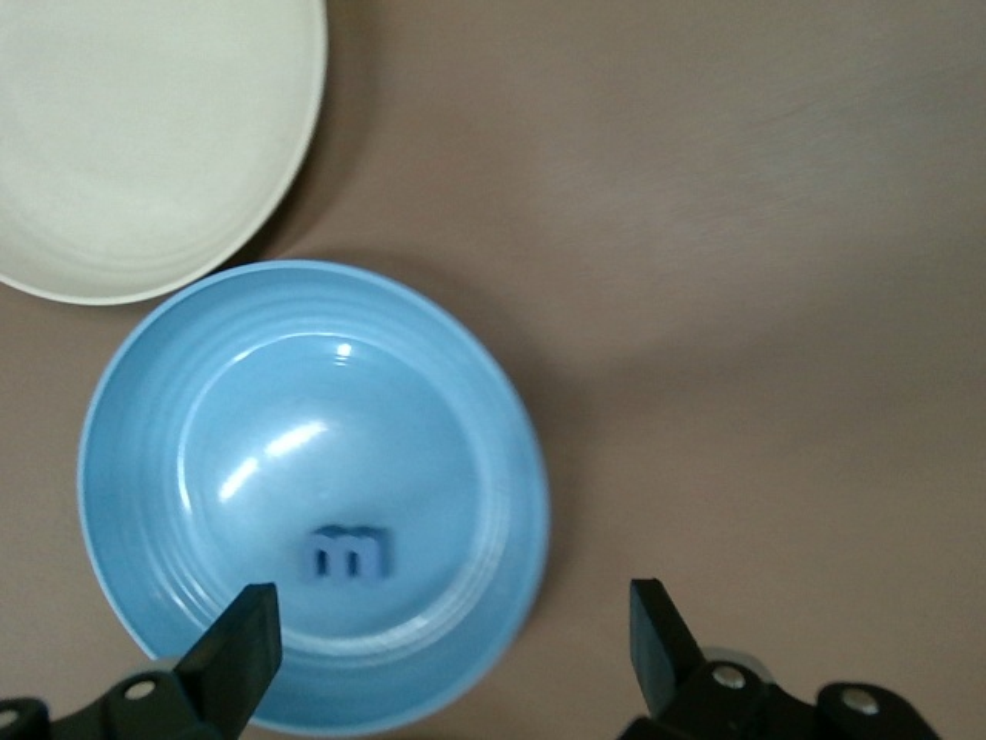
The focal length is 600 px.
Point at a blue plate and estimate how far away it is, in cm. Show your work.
Location: (299, 427)
Opposite edges: (110, 365), (521, 623)
Apparent span = √((521 − 110)² + (623 − 365)²) = 485 px
True span ≈ 19.7 cm
Distance = focal length × true span ÷ apparent span = 600 × 19.7 ÷ 485 = 24.4 cm
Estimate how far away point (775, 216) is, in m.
0.232
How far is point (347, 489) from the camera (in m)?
0.258
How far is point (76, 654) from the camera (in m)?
0.288
